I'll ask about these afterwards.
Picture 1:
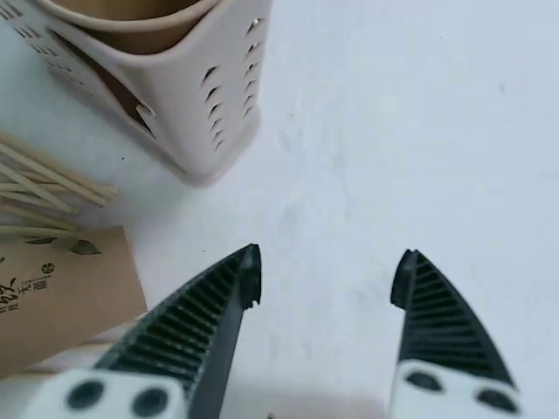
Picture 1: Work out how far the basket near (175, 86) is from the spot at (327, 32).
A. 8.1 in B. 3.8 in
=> A.
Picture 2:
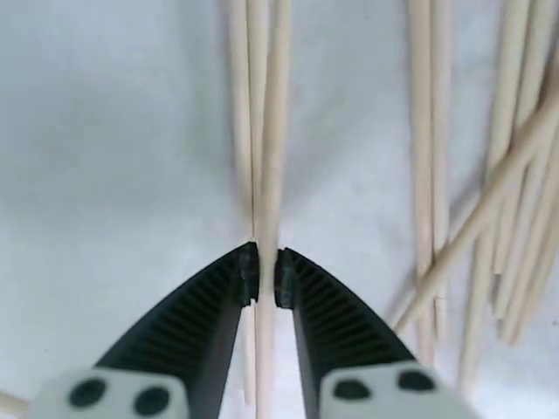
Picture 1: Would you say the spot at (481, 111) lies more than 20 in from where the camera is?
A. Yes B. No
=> B.
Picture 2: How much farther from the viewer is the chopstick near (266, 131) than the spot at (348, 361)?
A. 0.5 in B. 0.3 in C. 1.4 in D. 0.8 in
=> C.
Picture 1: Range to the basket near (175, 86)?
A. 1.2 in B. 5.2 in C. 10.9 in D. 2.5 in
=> B.
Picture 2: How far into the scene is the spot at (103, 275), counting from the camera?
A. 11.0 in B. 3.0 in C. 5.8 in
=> C.
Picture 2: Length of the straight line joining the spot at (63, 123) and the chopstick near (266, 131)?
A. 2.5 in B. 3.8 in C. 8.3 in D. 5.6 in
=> A.
